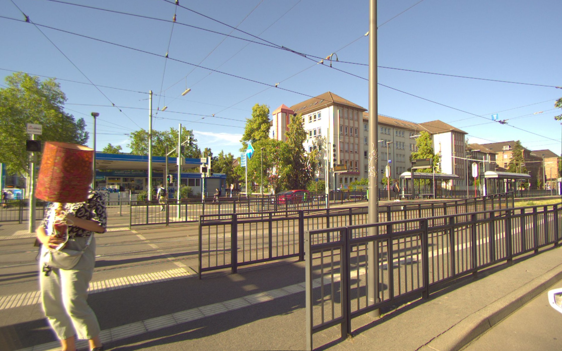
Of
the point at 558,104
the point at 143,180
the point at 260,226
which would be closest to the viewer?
the point at 260,226

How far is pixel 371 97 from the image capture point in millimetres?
3208

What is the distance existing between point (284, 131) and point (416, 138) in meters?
36.7

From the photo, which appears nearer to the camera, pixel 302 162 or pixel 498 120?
pixel 498 120

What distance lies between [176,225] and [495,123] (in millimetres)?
18583

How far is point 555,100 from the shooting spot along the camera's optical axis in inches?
643

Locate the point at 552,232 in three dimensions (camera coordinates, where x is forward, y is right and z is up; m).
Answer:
(6.76, 6.32, -1.23)

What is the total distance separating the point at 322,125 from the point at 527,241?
174 ft

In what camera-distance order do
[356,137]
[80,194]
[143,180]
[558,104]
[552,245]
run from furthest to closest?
1. [356,137]
2. [143,180]
3. [558,104]
4. [552,245]
5. [80,194]

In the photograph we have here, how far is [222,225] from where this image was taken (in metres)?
10.7

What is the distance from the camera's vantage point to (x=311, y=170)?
55.4 m

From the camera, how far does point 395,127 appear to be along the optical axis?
253ft

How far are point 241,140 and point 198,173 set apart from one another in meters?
16.7

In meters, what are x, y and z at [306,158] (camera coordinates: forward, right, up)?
(53.49, 4.31, 3.37)

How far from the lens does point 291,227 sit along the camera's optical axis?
10.2 meters

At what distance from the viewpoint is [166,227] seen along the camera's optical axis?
1033 cm

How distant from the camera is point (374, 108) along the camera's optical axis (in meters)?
3.22

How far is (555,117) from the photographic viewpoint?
1627 cm

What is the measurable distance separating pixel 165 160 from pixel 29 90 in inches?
864

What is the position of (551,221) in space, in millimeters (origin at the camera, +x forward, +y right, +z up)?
(6881, 6415, -1015)

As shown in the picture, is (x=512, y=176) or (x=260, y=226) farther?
(x=512, y=176)

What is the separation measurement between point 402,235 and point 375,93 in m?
6.02

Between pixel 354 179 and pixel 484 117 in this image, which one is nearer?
pixel 484 117
